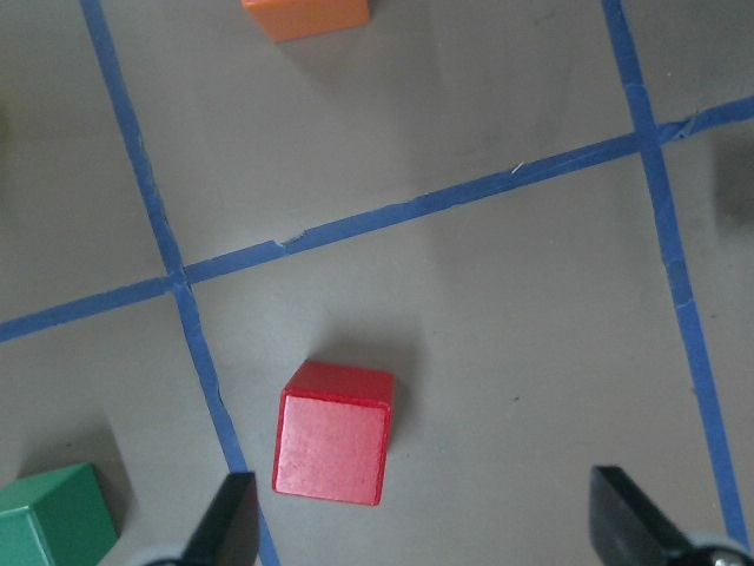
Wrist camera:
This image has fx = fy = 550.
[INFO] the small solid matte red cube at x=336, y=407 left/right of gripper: Left
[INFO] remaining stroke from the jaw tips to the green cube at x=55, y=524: 9.6 cm
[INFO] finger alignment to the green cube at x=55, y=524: Left: 16.9 cm; down: 7.0 cm
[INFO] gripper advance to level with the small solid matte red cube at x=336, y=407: 7.9 cm
